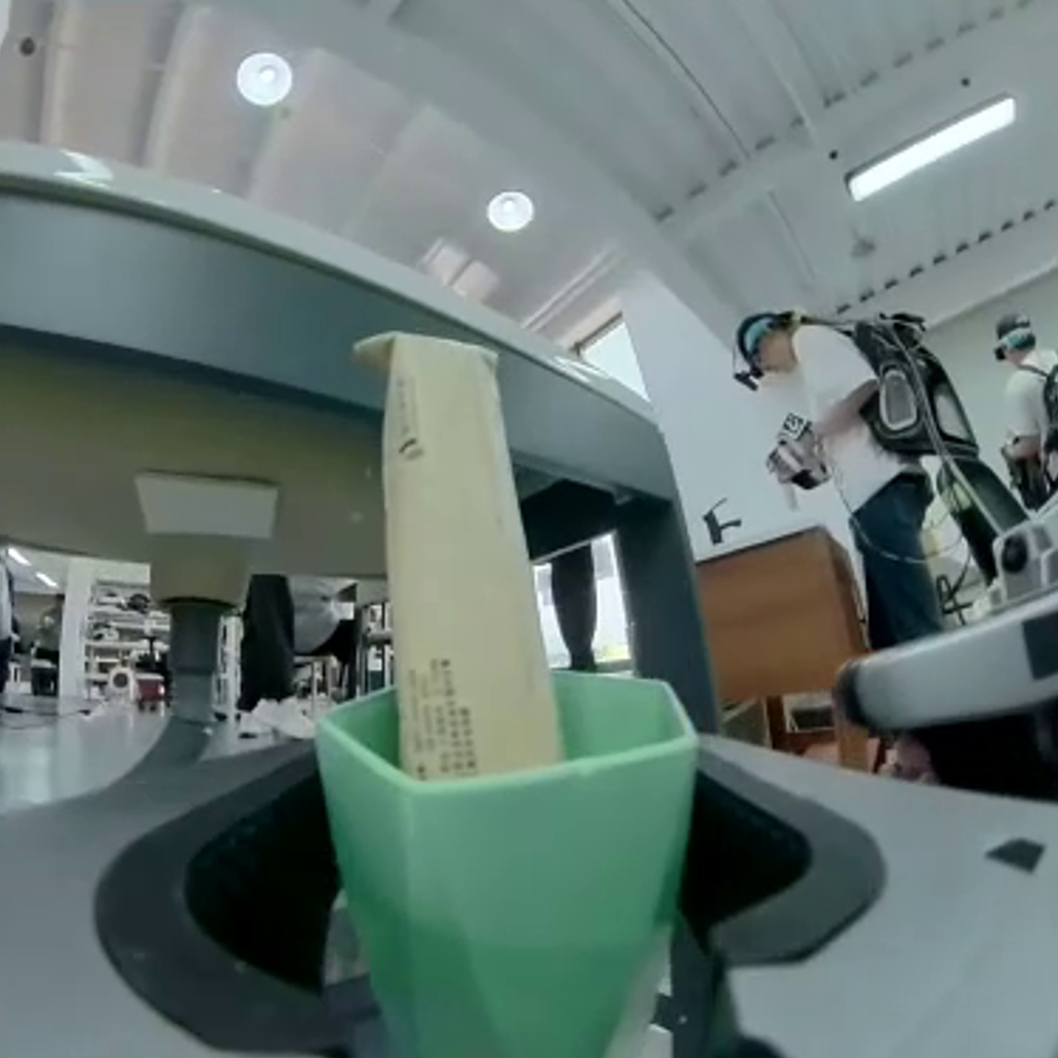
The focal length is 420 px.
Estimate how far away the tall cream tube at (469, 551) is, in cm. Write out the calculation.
Actual size ≈ 3.6 cm
Endpoints: (385, 560), (525, 546)
Size in the image = √((525 - 385)² + (560 - 546)²) = 141 px
Depth = focal length · actual size / size in the image = 420 · 3.6 / 141 = 10.7 cm
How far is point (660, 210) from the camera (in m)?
2.048
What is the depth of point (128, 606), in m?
4.034
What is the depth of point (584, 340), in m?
5.546
